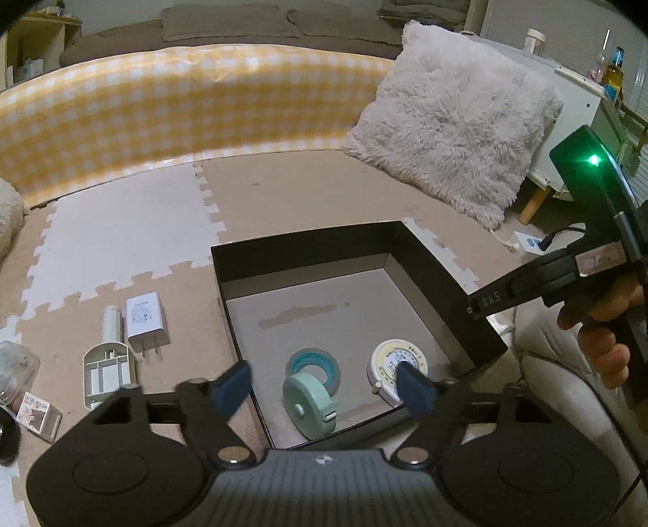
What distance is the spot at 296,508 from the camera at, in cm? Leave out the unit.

4.5

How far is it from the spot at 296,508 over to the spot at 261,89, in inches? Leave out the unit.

22.2

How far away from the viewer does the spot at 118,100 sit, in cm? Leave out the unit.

31.7

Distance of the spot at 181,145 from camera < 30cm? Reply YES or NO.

NO

